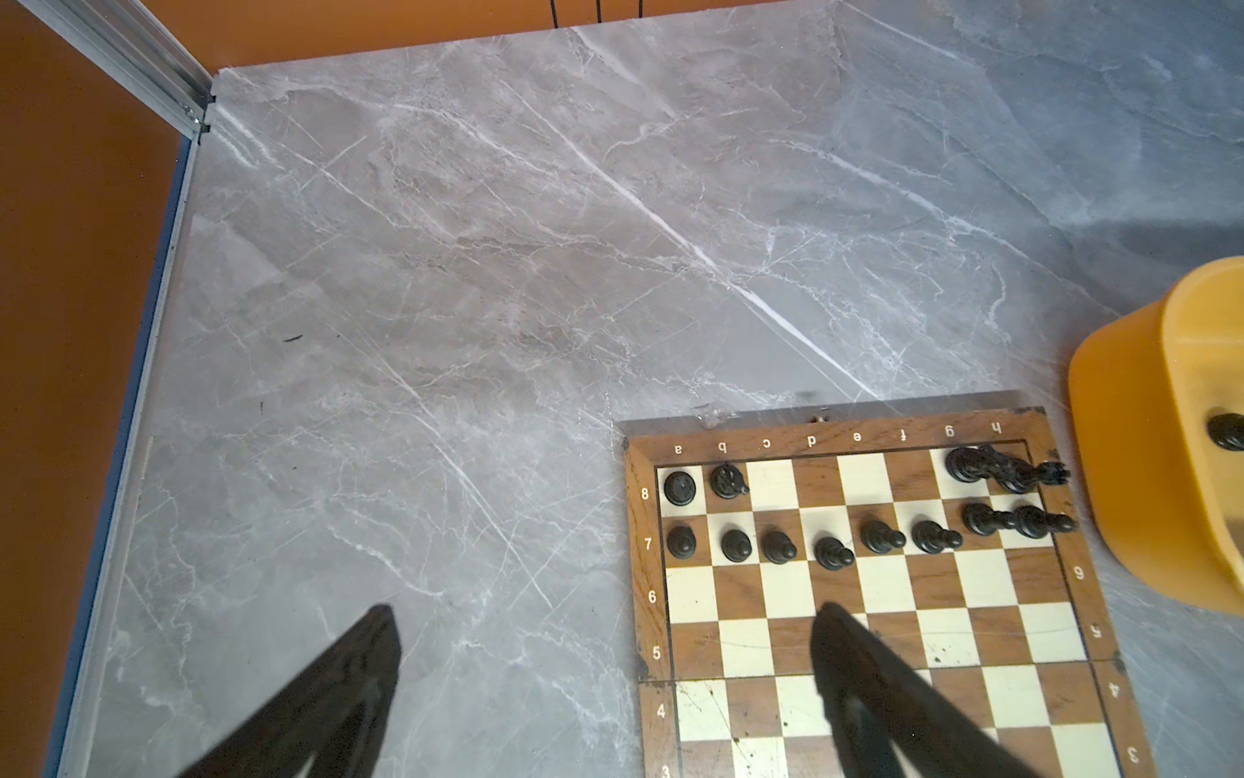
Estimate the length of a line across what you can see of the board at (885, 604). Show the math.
Real size: about 23.9 cm
Edge pixels: (635, 619), (1101, 592)
Size in pixels = sqrt((1101 - 635)^2 + (619 - 592)^2) = 467 px
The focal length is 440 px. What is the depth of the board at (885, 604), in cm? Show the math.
Distance = focal length * real size / size in pixels = 440 * 23.9 / 467 = 22.5 cm
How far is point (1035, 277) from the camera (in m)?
0.282
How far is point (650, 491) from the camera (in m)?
0.251
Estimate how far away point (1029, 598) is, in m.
0.225
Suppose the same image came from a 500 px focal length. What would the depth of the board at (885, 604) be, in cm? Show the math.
Distance = focal length * real size / size in pixels = 500 * 23.9 / 467 = 25.6 cm
